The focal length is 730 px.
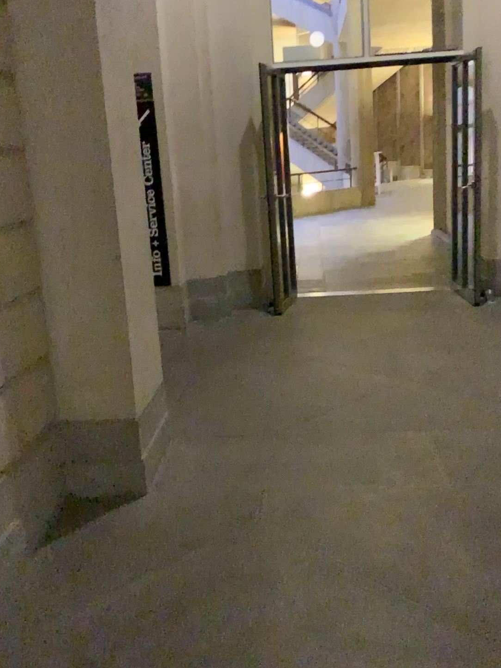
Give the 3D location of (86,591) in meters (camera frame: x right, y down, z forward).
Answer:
(-0.55, 0.87, 2.55)

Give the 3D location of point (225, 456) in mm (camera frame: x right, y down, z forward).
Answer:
(-121, 591, 3605)

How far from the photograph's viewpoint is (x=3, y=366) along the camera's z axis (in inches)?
104

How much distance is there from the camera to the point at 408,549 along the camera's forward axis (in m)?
2.65

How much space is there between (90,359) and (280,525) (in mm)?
1059

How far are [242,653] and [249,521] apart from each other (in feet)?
2.54

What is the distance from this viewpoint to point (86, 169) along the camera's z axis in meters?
2.98

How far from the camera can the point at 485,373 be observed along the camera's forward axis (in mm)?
4461

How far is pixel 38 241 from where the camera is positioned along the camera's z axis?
9.80 ft

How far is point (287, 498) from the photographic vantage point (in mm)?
3125

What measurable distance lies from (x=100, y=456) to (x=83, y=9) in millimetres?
1846

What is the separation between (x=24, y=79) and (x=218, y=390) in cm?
227

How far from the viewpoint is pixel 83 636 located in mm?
2325

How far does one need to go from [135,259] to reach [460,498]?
1698mm

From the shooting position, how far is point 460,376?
4.45 metres

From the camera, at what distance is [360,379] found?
4553mm

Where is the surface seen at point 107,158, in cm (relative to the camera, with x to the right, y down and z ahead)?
(-59, -73, 302)
